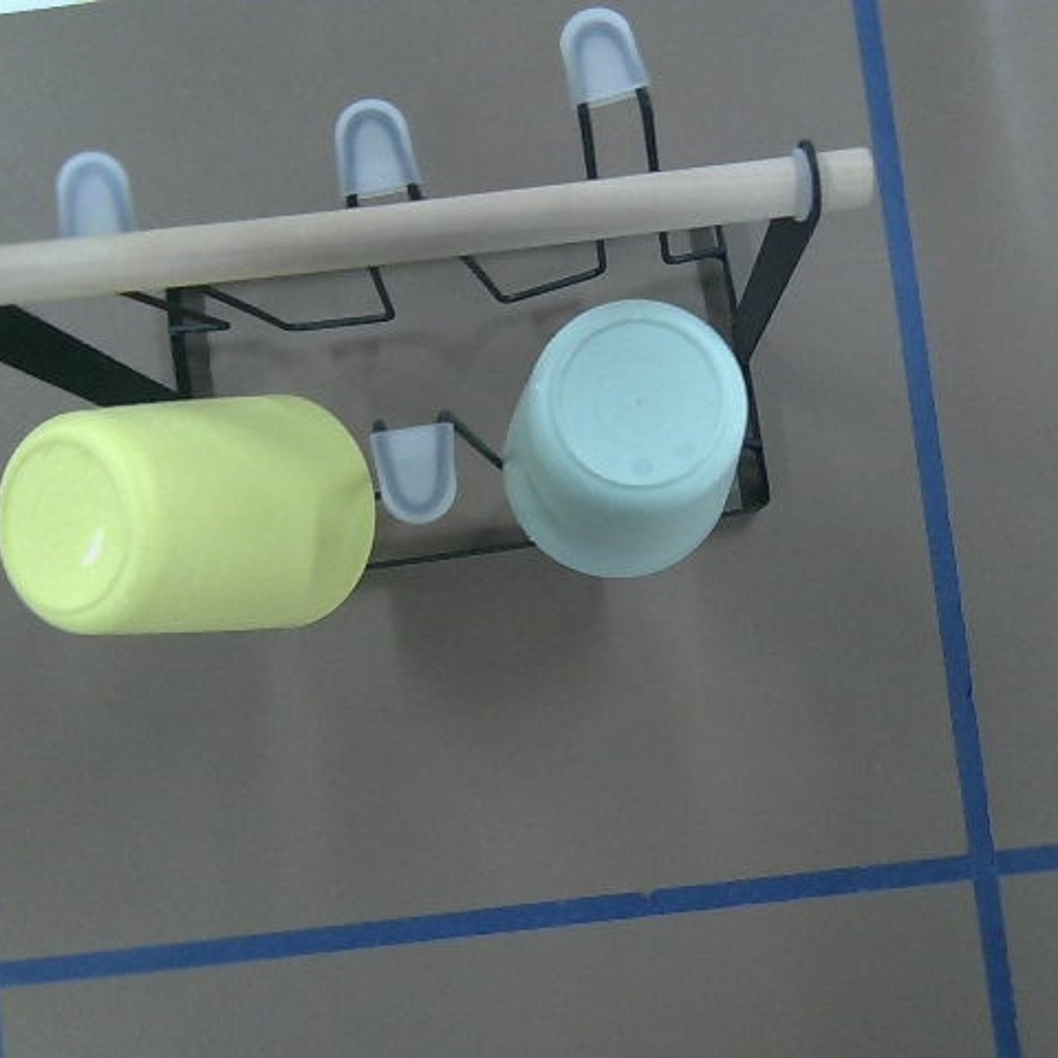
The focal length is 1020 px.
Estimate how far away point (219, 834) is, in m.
0.414
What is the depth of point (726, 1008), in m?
0.405
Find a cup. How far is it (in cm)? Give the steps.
Location: (627, 428)
Edges: (521, 400), (732, 477)
Size in pixels = √((732 - 521)² + (477 - 400)²) = 225 px
Actual size ≈ 5.9 cm
Depth = focal length × actual size / size in pixels = 1020 × 5.9 / 225 = 26.7 cm
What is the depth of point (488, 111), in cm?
42.8
